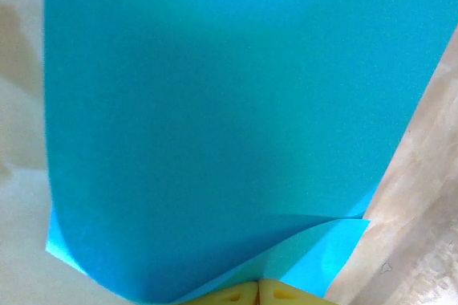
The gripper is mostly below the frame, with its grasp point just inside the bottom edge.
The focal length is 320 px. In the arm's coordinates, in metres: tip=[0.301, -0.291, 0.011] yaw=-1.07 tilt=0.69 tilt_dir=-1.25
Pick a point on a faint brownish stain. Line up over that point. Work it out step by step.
Faint brownish stain: pixel (20, 65)
Going straight down, the gripper lands at: (254, 293)
Error right in the image ≈ -0.036 m
Error up in the image ≈ 0.071 m
Image right, in the arm's axes = (cos(yaw), sin(yaw)) = (cos(-1.07), sin(-1.07)) = (0.480, -0.877)
Image up, in the arm's axes = (-sin(yaw), cos(yaw)) = (0.877, 0.480)
Move = error right × image right + error up × image up = -0.036 × (0.480, -0.877) + 0.071 × (0.877, 0.480) = (0.045, 0.066) m
Goal = tip + move = (0.301, -0.291) + (0.045, 0.066) = (0.346, -0.225) m
Length of the move = √(0.045² + 0.066²) = 0.080 m
Lined up already (within 0.02 m)? 0.080 ≥ 0.02, so no
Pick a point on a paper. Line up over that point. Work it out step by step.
Paper: pixel (225, 119)
Going straight down, the gripper lands at: (254, 293)
Error right in the image ≈ -0.009 m
Error up in the image ≈ 0.057 m
Image right, in the arm's axes = (cos(yaw), sin(yaw)) = (cos(-1.07), sin(-1.07)) = (0.480, -0.877)
Image up, in the arm's axes = (-sin(yaw), cos(yaw)) = (0.877, 0.480)
Move = error right × image right + error up × image up = -0.009 × (0.480, -0.877) + 0.057 × (0.877, 0.480) = (0.046, 0.035) m
Goal = tip + move = (0.301, -0.291) + (0.046, 0.035) = (0.347, -0.256) m
Length of the move = √(0.046² + 0.035²) = 0.058 m
Lined up already (within 0.02 m)? 0.058 ≥ 0.02, so no
